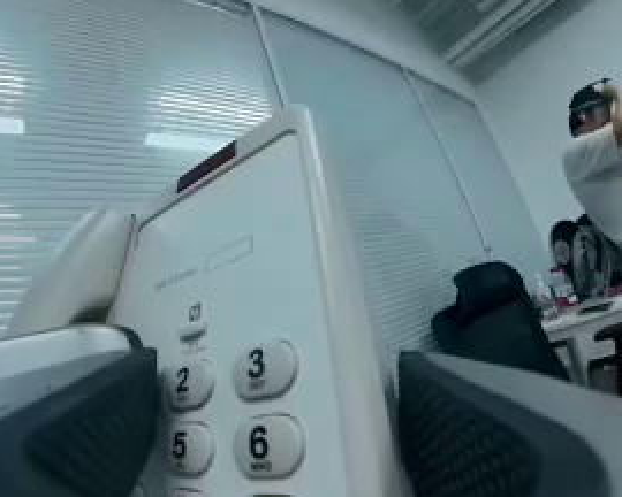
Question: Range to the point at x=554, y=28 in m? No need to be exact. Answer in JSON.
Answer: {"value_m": 2.2}

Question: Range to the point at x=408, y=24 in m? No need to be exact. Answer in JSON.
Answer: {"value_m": 2.3}

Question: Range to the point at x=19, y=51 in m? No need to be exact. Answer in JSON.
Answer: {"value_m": 0.6}

